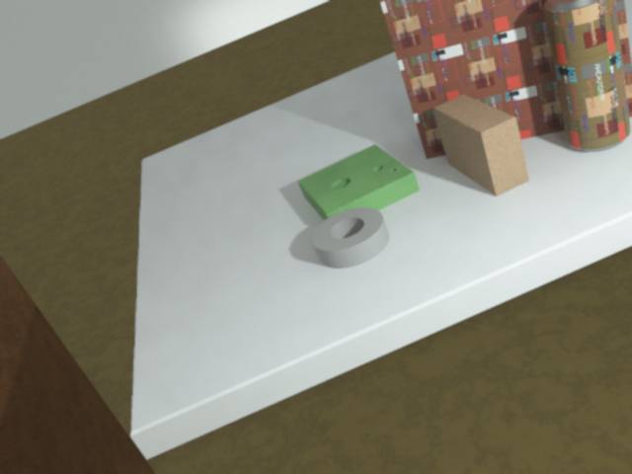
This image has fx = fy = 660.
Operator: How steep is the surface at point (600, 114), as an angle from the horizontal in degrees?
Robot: 90°
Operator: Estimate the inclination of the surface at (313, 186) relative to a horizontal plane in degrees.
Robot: 0°
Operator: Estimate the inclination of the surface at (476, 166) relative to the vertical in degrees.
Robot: 0°
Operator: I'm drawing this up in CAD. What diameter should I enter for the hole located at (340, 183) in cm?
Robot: 2.1 centimetres
